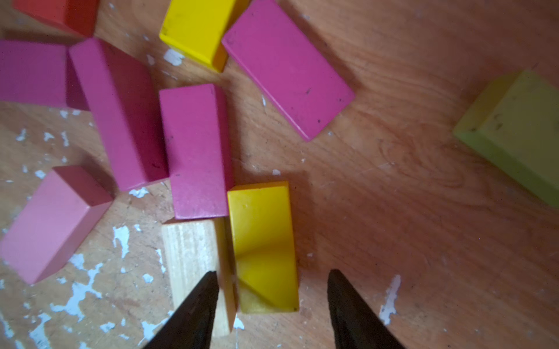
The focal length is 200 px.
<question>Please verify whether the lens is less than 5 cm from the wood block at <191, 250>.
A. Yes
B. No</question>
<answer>B.</answer>
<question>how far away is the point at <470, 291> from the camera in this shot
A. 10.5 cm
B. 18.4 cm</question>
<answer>A.</answer>
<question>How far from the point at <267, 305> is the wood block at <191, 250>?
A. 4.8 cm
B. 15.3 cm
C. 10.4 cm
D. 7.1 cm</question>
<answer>A.</answer>
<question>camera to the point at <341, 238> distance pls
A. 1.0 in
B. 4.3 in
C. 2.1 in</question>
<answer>B.</answer>
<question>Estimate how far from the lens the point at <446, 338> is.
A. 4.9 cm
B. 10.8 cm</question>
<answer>B.</answer>
